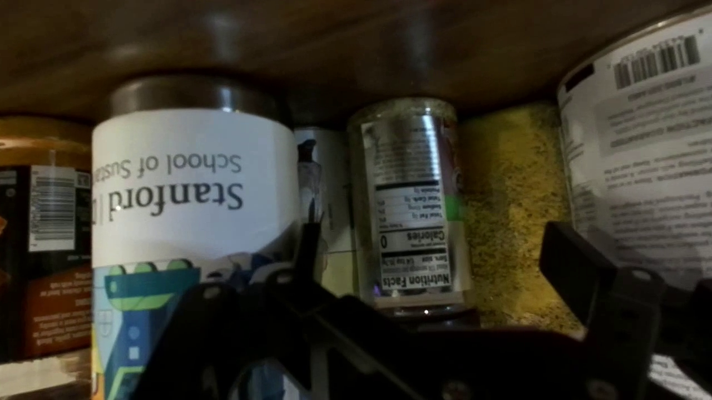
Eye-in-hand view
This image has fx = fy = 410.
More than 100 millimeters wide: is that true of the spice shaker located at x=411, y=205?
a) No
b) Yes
a
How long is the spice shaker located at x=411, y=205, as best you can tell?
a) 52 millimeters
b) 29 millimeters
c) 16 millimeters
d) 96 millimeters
d
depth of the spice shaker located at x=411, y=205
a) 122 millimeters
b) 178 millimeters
b
